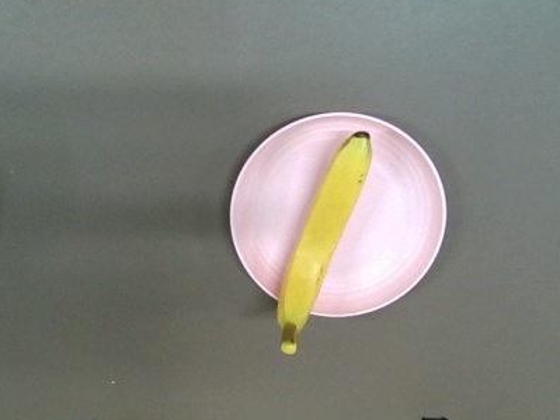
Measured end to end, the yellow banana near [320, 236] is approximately 0.19 m.
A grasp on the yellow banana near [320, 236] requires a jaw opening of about 0.04 m.
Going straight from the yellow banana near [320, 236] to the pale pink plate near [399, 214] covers 0.08 m.
